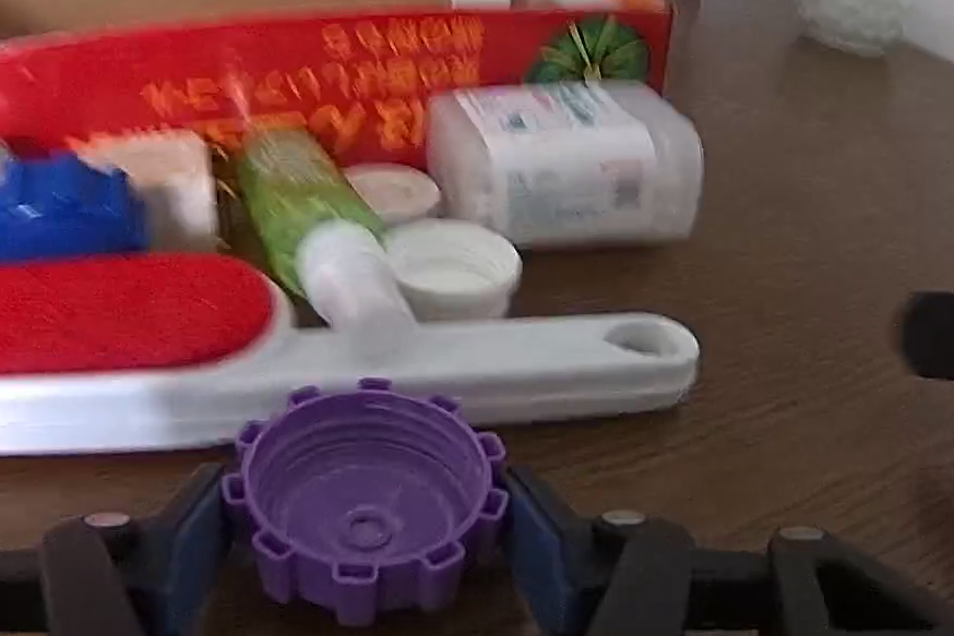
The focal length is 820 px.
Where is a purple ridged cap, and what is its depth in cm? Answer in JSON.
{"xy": [362, 516], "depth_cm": 14.4}
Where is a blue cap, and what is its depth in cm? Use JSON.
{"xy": [58, 208], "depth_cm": 20.5}
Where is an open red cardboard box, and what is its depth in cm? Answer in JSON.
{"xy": [243, 79], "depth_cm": 27.1}
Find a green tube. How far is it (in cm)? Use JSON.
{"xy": [303, 208], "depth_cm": 23.0}
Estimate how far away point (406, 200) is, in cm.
27.7
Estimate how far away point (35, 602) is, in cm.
9.4
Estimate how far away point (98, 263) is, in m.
0.20
